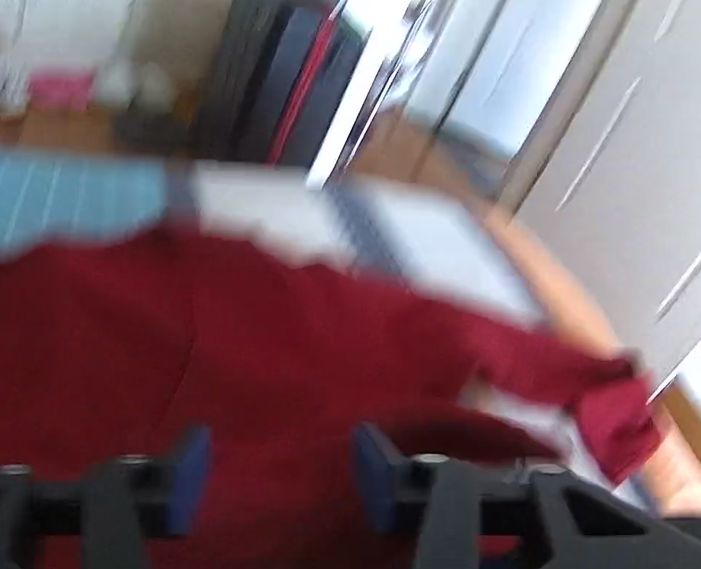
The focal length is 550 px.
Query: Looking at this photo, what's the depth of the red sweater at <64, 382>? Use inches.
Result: 8.9 in
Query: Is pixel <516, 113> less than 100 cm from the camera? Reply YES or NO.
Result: NO
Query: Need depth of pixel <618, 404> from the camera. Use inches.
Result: 15.8 in
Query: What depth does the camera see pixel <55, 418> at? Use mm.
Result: 212 mm
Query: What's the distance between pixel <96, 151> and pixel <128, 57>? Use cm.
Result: 52.0 cm
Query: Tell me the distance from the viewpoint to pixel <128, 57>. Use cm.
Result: 157.9 cm
